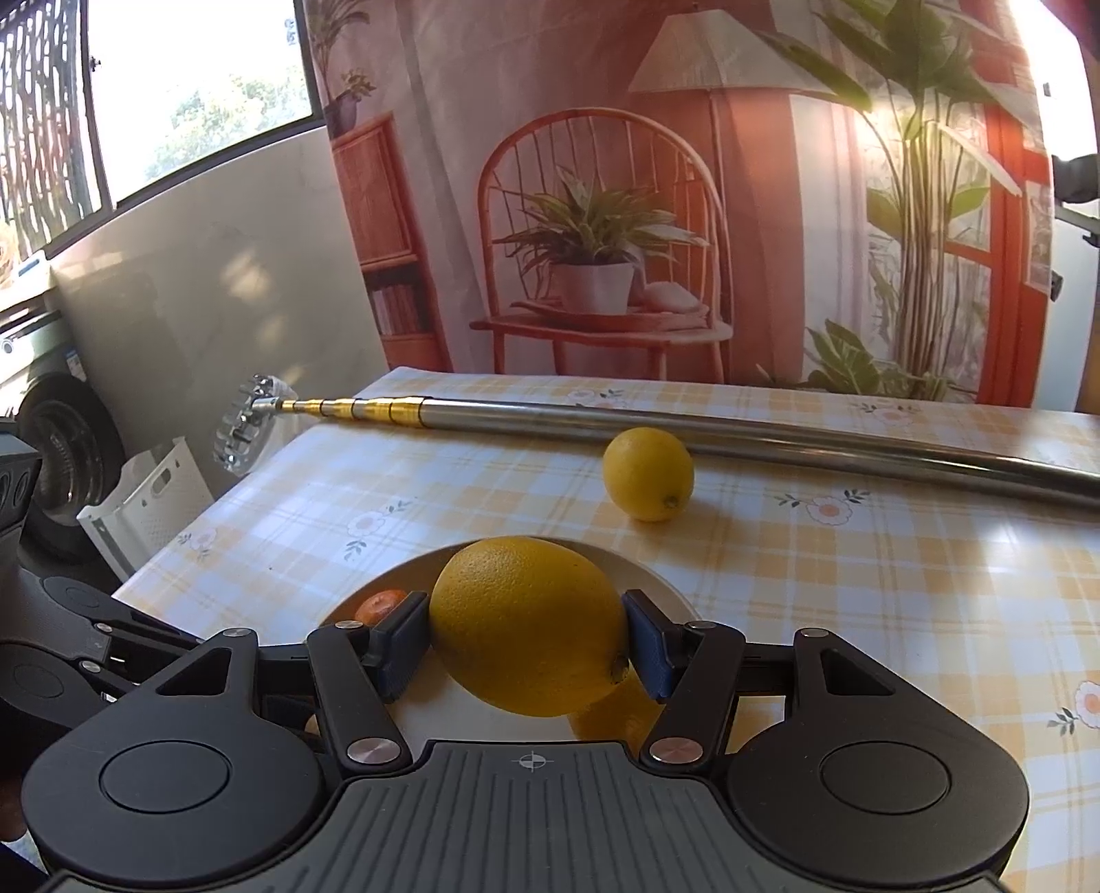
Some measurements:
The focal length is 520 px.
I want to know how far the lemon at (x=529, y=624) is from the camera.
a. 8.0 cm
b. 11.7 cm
b
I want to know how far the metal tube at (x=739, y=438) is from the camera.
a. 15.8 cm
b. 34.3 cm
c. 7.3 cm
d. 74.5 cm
b
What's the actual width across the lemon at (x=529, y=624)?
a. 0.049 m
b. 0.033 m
a
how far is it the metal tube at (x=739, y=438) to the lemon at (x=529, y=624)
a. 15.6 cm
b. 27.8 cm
b
